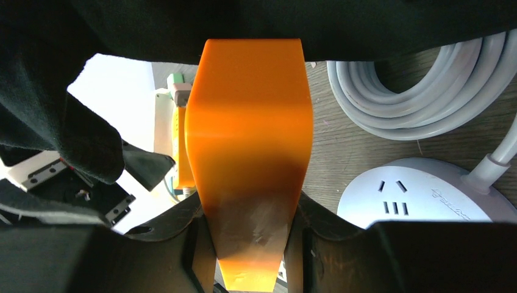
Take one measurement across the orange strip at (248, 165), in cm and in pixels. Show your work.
Actual size ≈ 3.1 cm
Edge pixels: (191, 165), (307, 165)
Size in the image = 307 − 191 = 116 px
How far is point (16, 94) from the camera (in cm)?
8.2
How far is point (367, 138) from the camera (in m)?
0.209
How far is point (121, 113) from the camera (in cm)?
81.6
